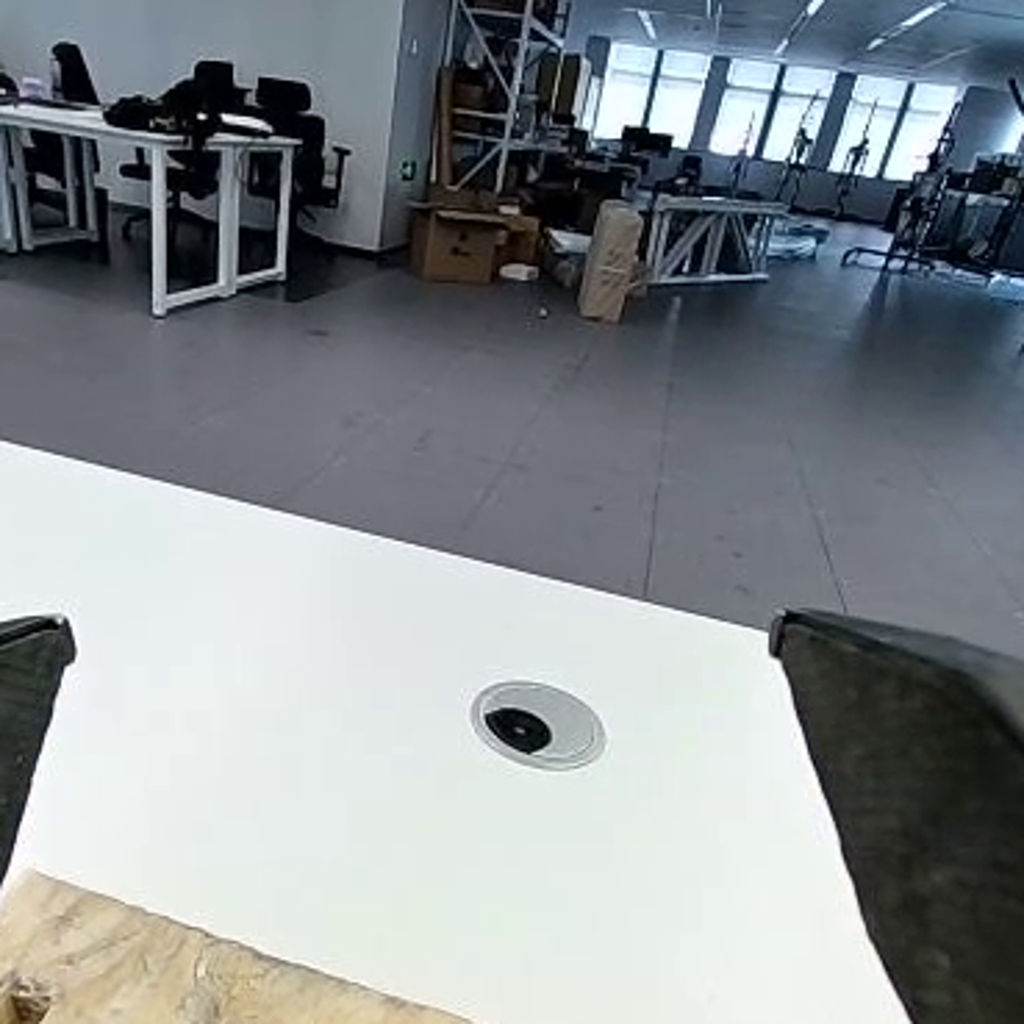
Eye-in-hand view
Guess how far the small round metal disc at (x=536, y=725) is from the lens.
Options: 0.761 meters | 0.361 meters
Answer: 0.361 meters
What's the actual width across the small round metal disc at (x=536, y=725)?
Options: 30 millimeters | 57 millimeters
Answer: 57 millimeters
